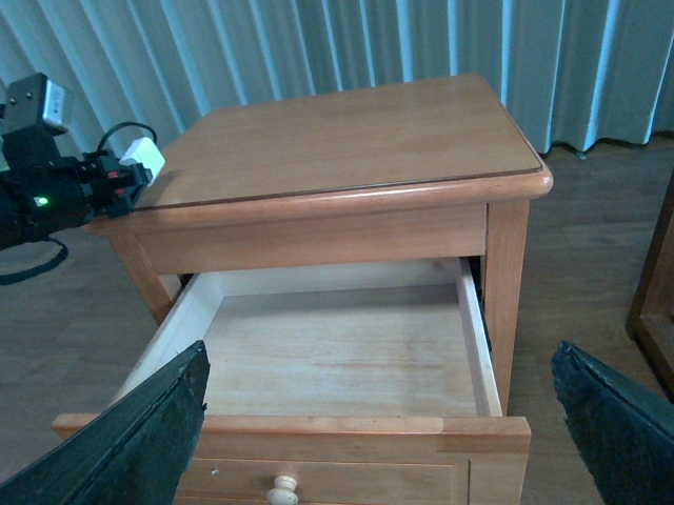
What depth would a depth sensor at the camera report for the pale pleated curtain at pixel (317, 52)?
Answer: The pale pleated curtain at pixel (317, 52) sits about 50.1 in away.
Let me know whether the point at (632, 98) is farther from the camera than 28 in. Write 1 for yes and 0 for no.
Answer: 1
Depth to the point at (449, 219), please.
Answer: 15.9 in, roughly.
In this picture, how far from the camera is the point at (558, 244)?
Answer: Somewhere near 40.3 in.
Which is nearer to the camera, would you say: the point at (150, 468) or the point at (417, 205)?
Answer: The point at (150, 468), it seems.
